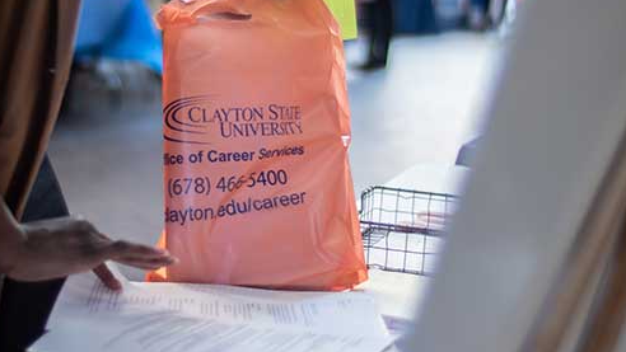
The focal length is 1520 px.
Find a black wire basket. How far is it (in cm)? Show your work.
Location: (405, 228)
Endpoints: (361, 229), (447, 228)
Apparent span = sqrt((447 - 361)**2 + (229 - 228)**2) = 86 px
Real span ~ 10.1 cm
Depth = focal length * real span / apparent span = 1520 * 10.1 / 86 = 178.5 cm
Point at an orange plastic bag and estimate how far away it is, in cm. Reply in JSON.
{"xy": [257, 141], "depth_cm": 160.7}
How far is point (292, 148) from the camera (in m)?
1.617
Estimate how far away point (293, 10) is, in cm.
161.9
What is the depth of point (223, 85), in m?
1.596
